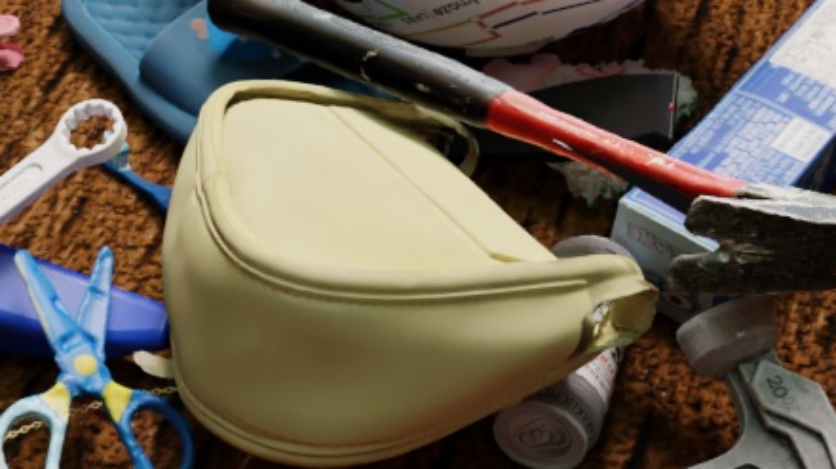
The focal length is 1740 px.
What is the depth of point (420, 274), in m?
0.674
